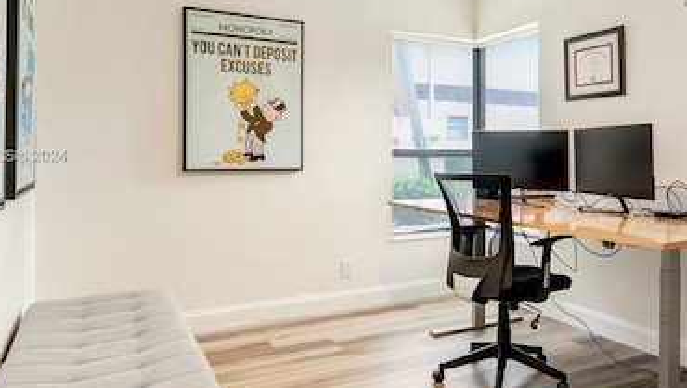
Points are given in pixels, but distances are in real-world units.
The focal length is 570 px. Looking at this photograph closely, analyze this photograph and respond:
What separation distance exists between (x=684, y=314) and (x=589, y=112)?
1323mm

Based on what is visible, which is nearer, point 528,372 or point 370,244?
point 528,372

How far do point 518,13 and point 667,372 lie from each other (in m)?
2.69

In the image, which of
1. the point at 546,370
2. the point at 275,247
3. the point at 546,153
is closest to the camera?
the point at 546,370

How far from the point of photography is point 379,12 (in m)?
4.19

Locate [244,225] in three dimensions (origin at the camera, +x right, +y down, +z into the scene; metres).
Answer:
(-0.63, 0.20, 3.90)

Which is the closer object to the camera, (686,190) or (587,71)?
(686,190)

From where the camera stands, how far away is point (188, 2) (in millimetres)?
3667

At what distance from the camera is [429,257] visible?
4466 mm

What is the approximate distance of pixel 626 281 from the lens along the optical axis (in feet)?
10.7

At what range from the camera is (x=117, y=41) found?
3.54m

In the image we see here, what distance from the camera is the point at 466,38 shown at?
451 cm

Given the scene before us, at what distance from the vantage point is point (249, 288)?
393 cm

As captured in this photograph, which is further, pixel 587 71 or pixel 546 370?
pixel 587 71

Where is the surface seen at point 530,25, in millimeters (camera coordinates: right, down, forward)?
(1349, -1222, 3929)

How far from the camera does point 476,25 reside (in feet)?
14.9

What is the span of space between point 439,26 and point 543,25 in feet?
2.91

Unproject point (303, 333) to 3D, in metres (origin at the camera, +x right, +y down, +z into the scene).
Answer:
(-0.23, 0.87, 3.73)

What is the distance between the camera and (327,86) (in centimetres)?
407

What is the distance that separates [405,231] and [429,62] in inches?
53.9

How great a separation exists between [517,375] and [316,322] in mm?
1494

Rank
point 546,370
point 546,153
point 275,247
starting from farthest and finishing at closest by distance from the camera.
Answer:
point 275,247, point 546,153, point 546,370

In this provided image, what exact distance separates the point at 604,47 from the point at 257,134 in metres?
2.28
